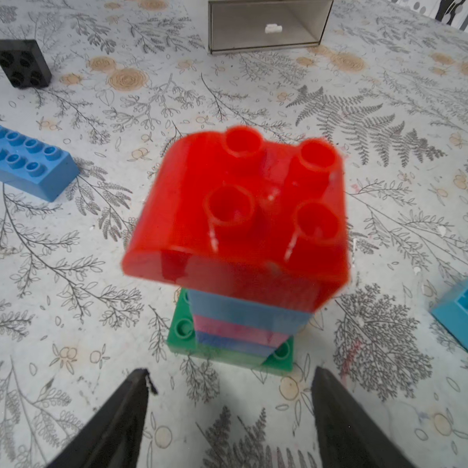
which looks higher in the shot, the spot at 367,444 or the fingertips The fingertips
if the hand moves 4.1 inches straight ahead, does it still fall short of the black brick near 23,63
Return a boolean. True
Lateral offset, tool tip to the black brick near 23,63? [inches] Left by 7.5 inches
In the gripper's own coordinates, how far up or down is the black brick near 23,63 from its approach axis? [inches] Up by 4.4 inches
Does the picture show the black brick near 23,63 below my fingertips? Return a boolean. False
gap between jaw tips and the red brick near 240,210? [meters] 0.070 meters
